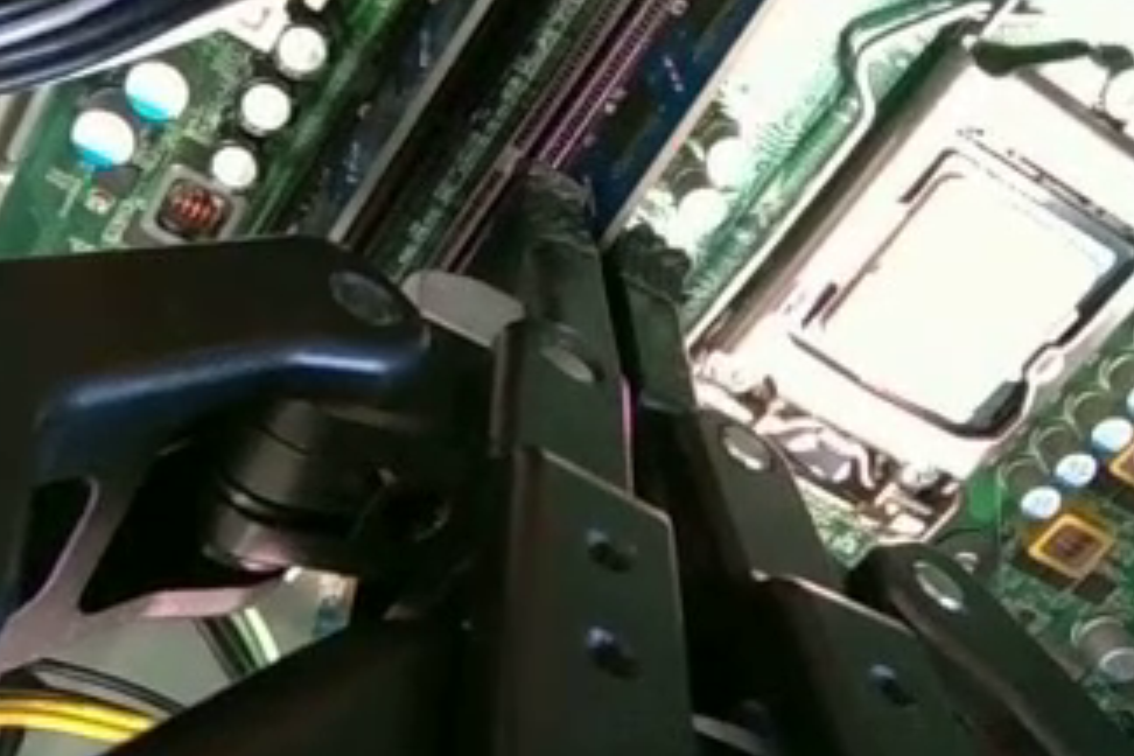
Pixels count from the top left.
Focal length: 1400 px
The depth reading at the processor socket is 18.6 cm.
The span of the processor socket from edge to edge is 5.5 cm.
